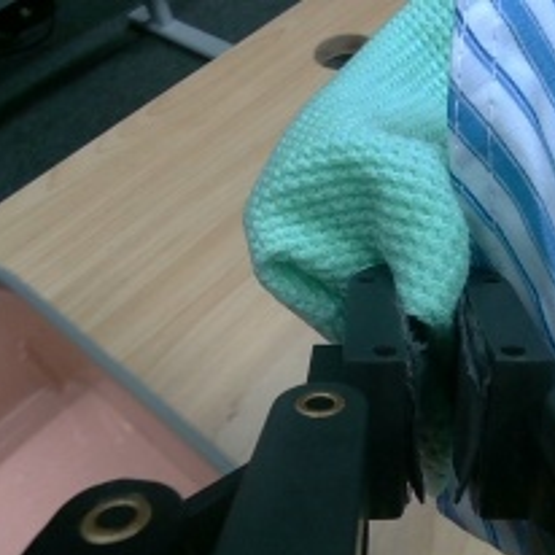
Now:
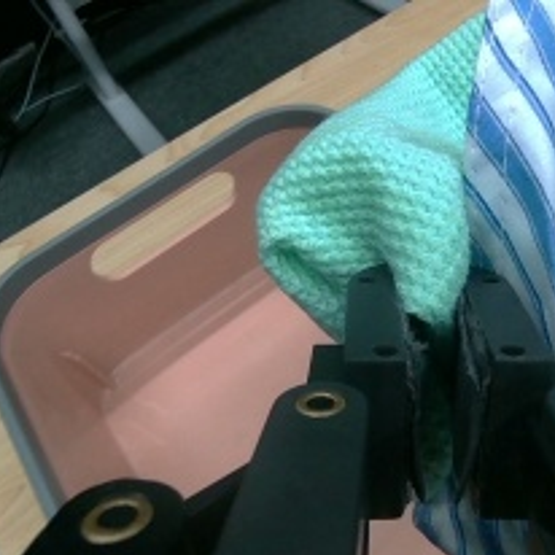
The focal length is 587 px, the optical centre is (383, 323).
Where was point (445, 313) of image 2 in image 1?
moved
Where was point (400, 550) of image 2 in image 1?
out of view
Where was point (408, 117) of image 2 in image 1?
moved
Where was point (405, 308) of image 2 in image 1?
moved
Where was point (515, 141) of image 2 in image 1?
moved
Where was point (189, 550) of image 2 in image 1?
on the gripper
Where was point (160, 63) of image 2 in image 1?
out of view
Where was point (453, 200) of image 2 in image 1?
moved
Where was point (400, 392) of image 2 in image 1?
on the gripper
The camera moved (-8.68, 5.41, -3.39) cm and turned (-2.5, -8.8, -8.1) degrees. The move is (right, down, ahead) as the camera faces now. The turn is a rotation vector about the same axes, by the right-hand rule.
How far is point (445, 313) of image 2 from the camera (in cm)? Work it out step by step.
In image 1: it moved, so can't triangulate
Estimated depth ≈ 9.8 cm
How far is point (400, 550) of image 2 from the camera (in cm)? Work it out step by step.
In image 1: out of view, so can't triangulate
Estimated depth ≈ 25.6 cm
